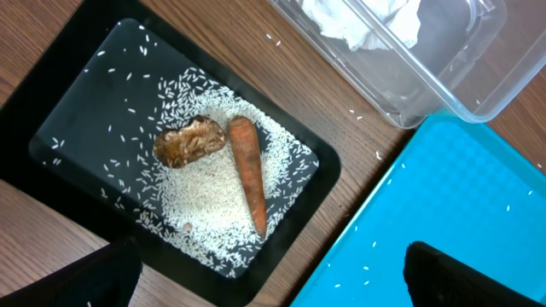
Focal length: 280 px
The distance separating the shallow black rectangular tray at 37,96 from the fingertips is 26 centimetres.
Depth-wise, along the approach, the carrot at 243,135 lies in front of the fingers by 17 centimetres.
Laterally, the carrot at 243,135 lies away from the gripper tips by 3 centimetres to the left.
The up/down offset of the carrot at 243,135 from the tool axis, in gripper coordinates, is 3 centimetres down.
